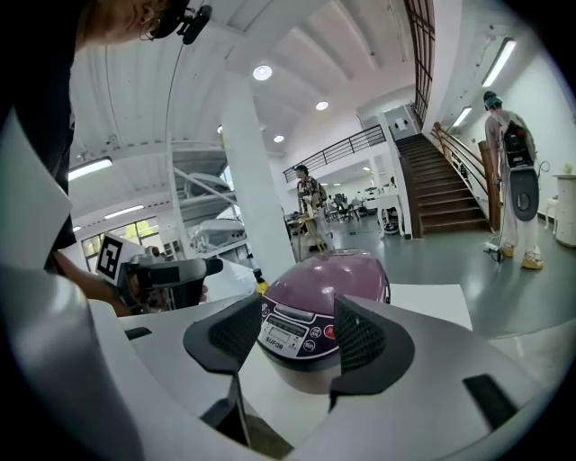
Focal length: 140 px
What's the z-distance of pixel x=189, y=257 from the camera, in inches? Depth: 30.3 in.
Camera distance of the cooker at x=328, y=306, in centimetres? It's 19.7 cm away.
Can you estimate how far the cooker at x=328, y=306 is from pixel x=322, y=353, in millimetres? roughly 73 mm
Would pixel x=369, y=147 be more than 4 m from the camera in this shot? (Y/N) Y
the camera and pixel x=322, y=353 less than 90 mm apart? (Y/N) N
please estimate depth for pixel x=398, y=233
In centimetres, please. 223.0 cm or so.
